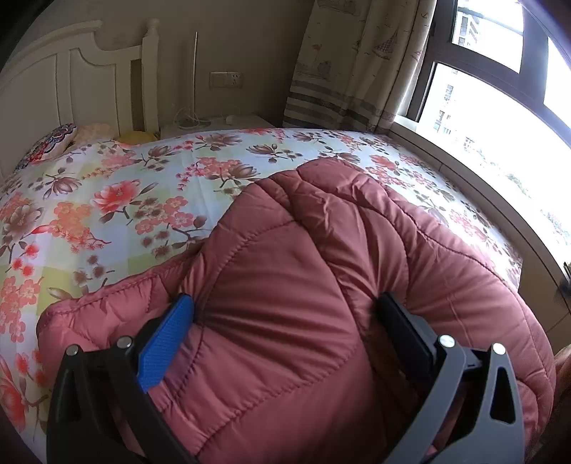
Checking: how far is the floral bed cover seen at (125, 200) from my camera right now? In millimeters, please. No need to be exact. 230
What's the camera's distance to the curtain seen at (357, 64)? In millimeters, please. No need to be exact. 608
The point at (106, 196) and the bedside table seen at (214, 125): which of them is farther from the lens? bedside table seen at (214, 125)
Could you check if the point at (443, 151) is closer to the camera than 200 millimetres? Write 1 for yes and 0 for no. 0
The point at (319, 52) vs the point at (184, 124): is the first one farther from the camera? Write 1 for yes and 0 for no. 0
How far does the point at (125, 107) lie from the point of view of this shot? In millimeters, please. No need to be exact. 669
